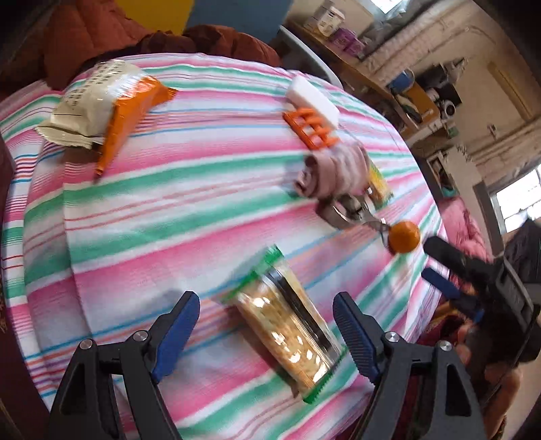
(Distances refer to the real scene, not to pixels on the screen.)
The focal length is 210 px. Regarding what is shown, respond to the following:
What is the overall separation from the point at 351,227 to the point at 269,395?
0.182 m

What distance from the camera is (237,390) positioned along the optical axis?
113 mm

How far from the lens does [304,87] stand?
0.237 meters

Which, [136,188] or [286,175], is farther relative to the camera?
[286,175]

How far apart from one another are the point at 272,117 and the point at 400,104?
4.992 feet

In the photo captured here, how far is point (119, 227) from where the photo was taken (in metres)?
0.114

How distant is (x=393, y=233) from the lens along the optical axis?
242mm

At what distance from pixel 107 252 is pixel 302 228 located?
0.161 metres

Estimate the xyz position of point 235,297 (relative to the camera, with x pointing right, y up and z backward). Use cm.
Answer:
(-1.9, -3.9, -12.5)

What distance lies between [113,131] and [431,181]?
8.559 ft

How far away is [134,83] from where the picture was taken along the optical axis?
0.104 meters

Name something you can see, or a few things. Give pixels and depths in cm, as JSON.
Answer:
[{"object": "striped tablecloth", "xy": [169, 210], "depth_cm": 13.7}, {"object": "orange-and-white snack bag", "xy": [108, 112], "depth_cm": 8.7}, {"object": "green-ended cracker packet", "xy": [287, 328], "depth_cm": 12.6}]

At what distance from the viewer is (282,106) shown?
24.5 centimetres

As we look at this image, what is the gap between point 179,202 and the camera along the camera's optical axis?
142 mm

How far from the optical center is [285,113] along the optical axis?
0.230 m

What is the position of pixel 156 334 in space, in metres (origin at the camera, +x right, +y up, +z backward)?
(-0.046, -0.042, -0.072)

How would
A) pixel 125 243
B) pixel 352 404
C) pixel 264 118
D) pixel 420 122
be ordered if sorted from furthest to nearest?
pixel 420 122, pixel 264 118, pixel 352 404, pixel 125 243

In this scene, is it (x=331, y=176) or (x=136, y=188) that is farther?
(x=331, y=176)
